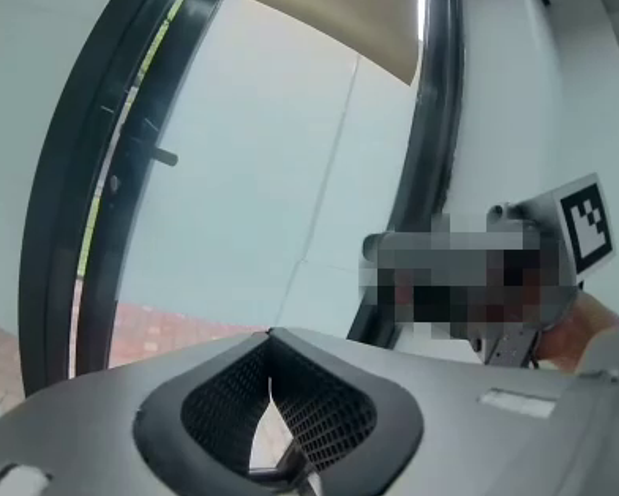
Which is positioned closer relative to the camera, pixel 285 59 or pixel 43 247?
pixel 43 247

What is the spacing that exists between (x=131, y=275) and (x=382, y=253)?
504 millimetres

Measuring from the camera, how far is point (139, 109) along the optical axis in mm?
336

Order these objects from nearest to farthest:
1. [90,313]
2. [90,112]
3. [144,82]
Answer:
[90,112]
[144,82]
[90,313]

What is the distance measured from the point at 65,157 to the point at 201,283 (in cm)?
38.0

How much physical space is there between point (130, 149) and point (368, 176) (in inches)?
22.88

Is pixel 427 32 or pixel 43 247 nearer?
pixel 43 247

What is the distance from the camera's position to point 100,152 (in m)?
0.300

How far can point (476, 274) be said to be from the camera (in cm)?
15.0

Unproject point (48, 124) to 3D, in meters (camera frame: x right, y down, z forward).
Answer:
(-0.478, -0.209, 0.235)

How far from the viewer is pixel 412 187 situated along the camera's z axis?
698mm

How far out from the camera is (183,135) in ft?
1.335

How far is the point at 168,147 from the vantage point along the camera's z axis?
39.9 cm

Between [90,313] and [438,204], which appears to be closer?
[90,313]

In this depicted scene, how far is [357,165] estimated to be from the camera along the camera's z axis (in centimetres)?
60.5

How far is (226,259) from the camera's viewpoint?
0.519 meters

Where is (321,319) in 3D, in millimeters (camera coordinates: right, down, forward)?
(36, 202, 680)

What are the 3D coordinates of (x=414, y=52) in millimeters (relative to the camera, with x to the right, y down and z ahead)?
(376, -607, 603)

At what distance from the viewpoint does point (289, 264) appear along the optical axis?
58.9 cm

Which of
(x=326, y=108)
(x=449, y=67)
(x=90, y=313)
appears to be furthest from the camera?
(x=449, y=67)

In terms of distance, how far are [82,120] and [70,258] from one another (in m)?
0.266

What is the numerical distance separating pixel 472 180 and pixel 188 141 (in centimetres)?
79.9

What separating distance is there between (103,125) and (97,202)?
0.496ft
